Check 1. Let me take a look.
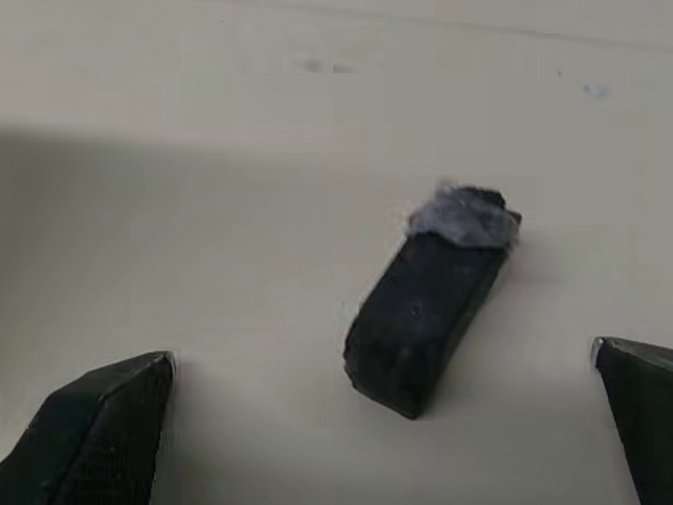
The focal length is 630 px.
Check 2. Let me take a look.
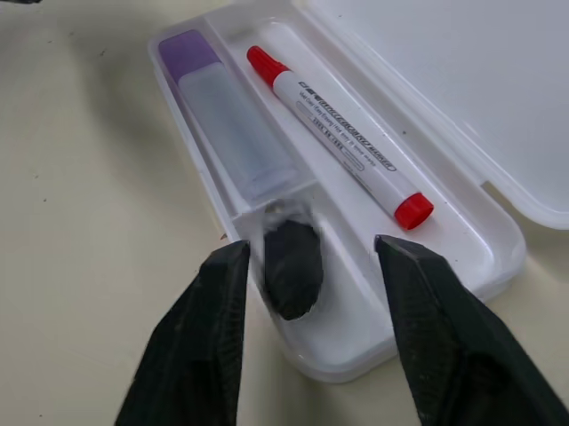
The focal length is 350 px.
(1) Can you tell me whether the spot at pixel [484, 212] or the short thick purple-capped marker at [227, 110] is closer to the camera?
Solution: spot at pixel [484, 212]
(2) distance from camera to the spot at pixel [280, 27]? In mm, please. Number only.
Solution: 225
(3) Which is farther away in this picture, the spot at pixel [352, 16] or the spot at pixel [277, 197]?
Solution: spot at pixel [352, 16]
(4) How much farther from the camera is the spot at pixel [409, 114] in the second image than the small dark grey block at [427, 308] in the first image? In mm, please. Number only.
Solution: 74
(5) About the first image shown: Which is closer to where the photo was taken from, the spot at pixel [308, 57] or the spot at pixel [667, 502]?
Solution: spot at pixel [667, 502]
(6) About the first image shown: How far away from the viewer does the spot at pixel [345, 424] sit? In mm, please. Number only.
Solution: 96
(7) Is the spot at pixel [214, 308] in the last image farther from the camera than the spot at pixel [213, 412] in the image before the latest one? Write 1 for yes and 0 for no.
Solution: 0
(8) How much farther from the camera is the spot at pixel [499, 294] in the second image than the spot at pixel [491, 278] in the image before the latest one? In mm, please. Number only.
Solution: 33
